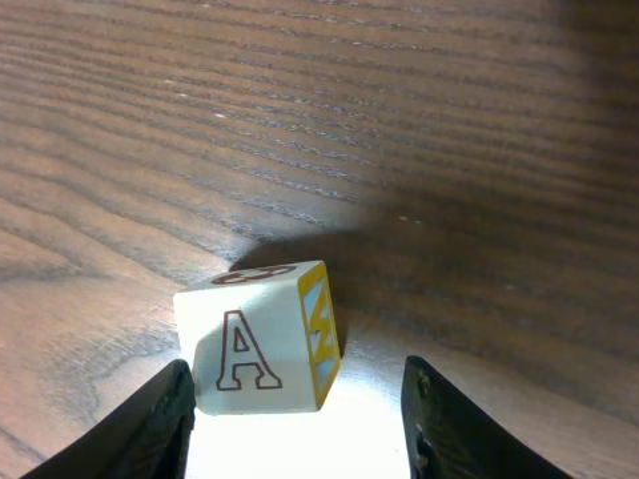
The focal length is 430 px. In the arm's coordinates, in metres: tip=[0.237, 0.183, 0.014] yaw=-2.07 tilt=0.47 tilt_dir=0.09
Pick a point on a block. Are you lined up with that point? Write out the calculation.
Block: at (254, 314)
Where the gripper would land: (289, 396)
Offset right in the image ≈ -0.006 m
Offset up in the image ≈ 0.018 m
Image right, in the arm's axes = (cos(yaw), sin(yaw)) = (cos(-2.07), sin(-2.07)) = (-0.479, -0.878)
Image up, in the arm's axes = (-sin(yaw), cos(yaw)) = (0.878, -0.479)
Move = offset right × image right + offset up × image up = -0.006 × (-0.479, -0.878) + 0.018 × (0.878, -0.479) = (0.019, -0.003) m
Goal = tip + move = (0.237, 0.183) + (0.019, -0.003) = (0.256, 0.180) m
Length of the move = √(0.019² + (-0.003)²) = 0.019 m
Lined up (within 0.02 m)? 0.019 < 0.02, so yes
